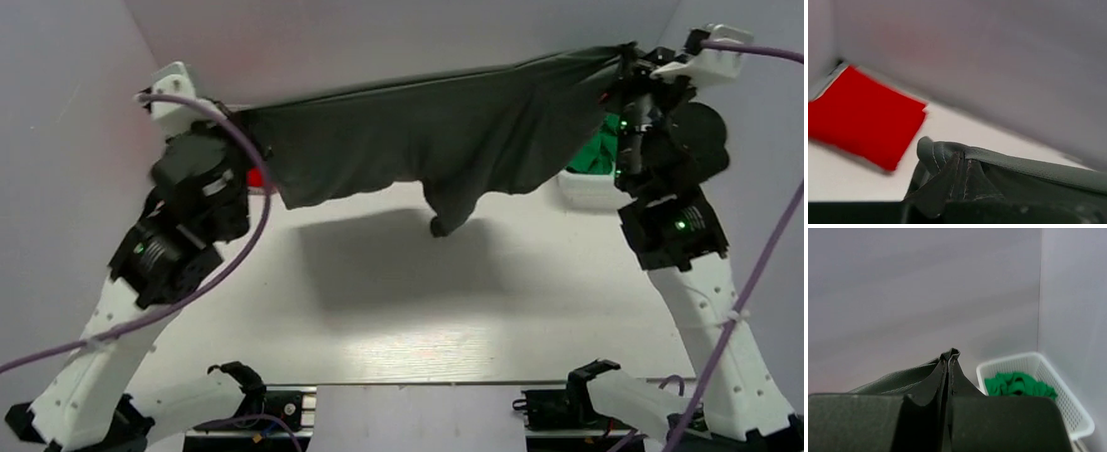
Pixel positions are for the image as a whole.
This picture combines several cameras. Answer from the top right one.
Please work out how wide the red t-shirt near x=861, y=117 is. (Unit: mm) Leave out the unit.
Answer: 236
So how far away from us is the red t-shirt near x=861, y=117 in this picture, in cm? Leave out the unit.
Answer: 60.7
